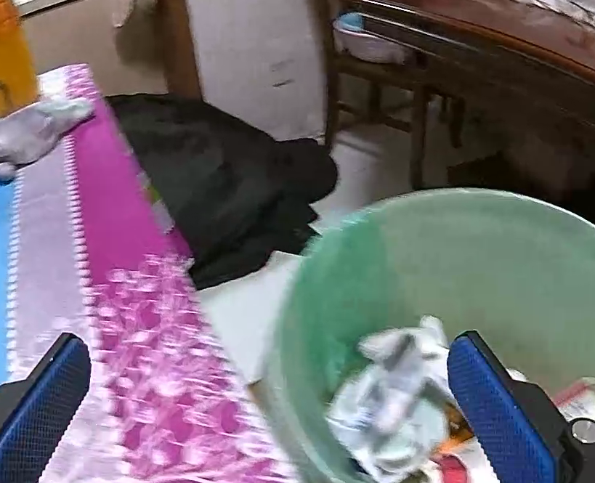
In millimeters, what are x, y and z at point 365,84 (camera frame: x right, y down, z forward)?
(303, -674, 1836)

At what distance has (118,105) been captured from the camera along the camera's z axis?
150.6 centimetres

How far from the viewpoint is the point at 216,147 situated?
4.605ft

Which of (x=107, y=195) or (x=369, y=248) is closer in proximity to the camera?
(x=369, y=248)

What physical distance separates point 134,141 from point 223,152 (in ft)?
0.976

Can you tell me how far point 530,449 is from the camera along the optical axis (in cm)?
7.0

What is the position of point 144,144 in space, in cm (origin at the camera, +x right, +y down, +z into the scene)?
(-49.3, -31.0, 136.3)

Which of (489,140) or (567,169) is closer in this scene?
(567,169)

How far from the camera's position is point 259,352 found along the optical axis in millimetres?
1091

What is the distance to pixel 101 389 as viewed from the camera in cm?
20.6

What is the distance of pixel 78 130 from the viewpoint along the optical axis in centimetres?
43.5

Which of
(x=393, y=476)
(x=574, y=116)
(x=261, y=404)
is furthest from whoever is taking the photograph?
(x=574, y=116)

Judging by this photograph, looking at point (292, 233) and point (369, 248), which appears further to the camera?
point (292, 233)

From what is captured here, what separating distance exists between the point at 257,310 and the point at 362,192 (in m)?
0.604

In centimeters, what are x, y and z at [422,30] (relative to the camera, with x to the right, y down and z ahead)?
(21.6, -35.0, 67.2)

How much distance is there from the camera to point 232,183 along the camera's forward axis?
1.349 m

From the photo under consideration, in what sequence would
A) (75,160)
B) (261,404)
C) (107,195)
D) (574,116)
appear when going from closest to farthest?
(261,404), (107,195), (75,160), (574,116)

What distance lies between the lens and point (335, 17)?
4.748 feet

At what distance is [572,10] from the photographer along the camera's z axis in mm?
616

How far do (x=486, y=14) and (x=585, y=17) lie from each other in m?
0.196

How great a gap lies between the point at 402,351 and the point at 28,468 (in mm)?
246

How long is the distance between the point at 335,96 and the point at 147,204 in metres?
1.392

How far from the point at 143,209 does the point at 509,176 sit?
45.73 inches
